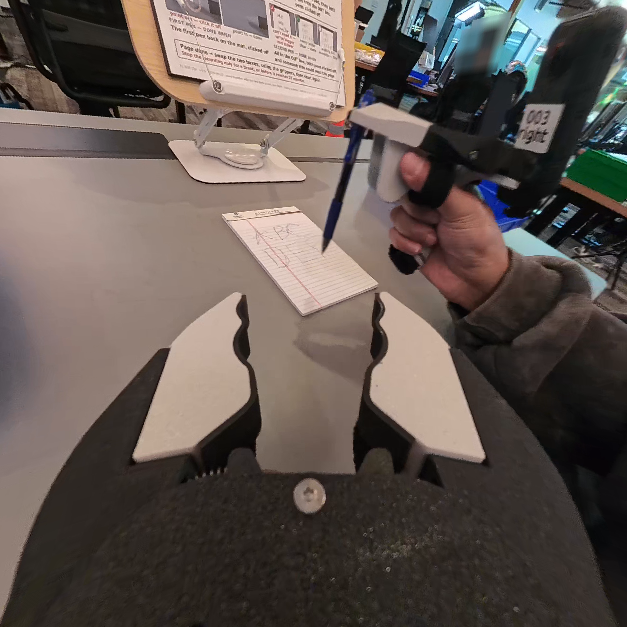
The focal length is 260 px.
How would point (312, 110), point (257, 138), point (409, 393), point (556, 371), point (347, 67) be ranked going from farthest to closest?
point (257, 138)
point (347, 67)
point (312, 110)
point (556, 371)
point (409, 393)

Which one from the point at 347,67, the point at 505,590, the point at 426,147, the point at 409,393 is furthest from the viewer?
the point at 347,67

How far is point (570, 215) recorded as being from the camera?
10.021ft

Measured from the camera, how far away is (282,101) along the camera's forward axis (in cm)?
37.3

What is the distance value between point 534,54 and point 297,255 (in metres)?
7.385

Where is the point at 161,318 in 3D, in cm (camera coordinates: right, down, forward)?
(-14.1, 0.5, 24.4)

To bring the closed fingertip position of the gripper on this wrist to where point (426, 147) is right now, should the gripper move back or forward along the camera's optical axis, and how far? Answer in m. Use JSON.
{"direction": "forward", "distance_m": 0.043}

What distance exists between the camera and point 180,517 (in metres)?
0.046

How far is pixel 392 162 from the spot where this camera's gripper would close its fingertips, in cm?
13.7

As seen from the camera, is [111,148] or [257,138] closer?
[111,148]

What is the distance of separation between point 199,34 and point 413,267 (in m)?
0.372

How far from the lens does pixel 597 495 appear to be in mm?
243

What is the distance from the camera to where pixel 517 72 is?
9.193ft

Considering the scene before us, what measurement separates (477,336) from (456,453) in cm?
24.2

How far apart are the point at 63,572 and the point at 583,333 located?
32.4cm

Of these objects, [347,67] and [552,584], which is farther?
[347,67]

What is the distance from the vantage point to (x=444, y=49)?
13.271 feet

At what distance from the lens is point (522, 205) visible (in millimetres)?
236

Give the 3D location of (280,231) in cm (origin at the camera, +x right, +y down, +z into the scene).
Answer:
(-4.8, -11.9, 38.4)

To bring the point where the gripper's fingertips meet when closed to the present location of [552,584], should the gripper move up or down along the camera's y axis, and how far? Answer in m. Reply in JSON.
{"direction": "down", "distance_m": 0.053}

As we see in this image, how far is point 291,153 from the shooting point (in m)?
0.620

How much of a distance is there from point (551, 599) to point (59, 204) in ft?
1.525

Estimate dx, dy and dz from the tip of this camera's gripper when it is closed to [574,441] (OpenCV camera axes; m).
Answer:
(0.238, 0.126, 0.096)

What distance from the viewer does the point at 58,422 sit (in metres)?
0.174

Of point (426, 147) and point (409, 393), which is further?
point (426, 147)

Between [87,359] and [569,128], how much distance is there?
1.314 feet

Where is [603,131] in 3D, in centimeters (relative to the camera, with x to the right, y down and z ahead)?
(282.7, -177.4, 256.3)
